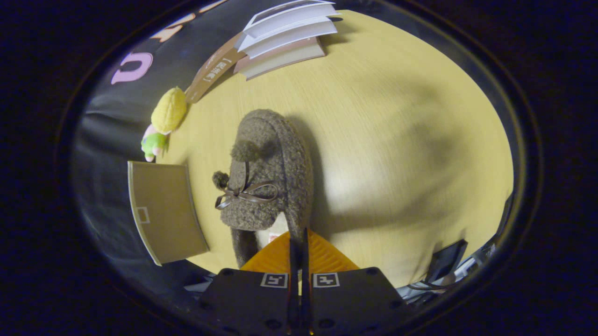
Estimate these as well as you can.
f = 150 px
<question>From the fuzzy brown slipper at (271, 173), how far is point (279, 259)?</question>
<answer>83mm</answer>
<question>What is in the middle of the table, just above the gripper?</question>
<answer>A fuzzy brown slipper</answer>
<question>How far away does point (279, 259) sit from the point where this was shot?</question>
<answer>90mm</answer>
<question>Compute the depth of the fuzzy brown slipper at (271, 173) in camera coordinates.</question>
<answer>135mm</answer>
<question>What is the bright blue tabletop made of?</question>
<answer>It's not blue; it's pale yellowish and looks like wood.</answer>
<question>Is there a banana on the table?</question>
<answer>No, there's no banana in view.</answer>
